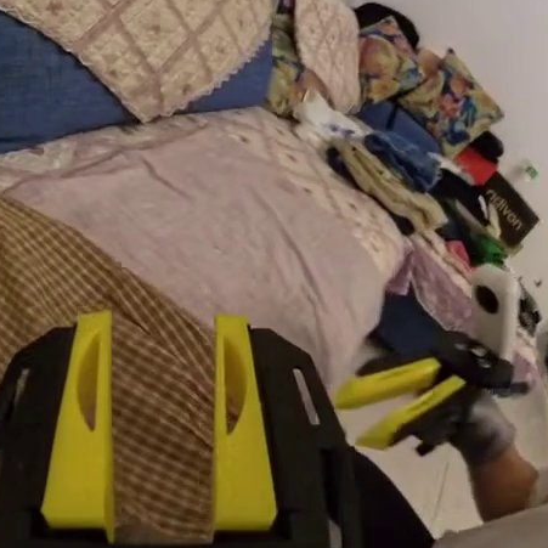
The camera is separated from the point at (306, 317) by 76.2 cm.
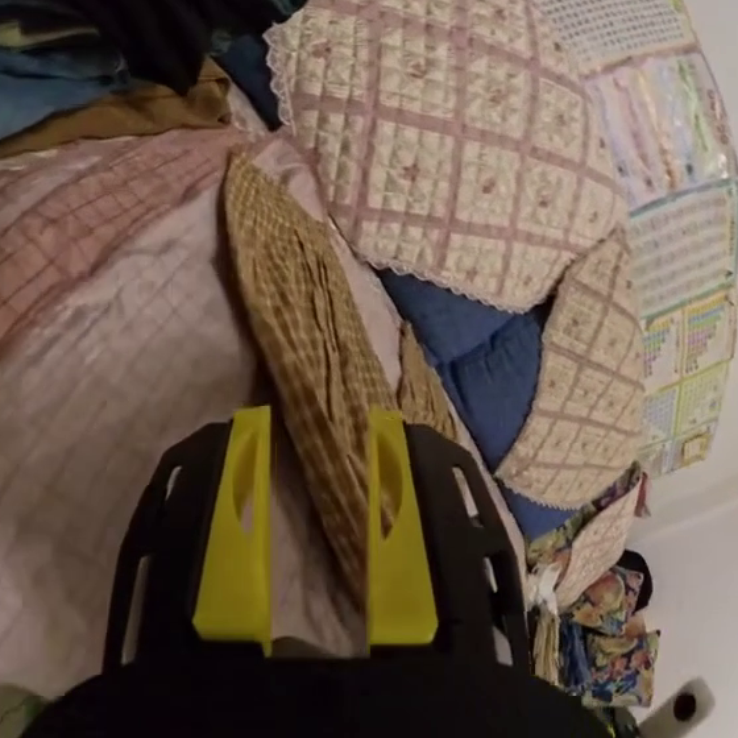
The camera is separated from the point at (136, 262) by 27.6 cm.
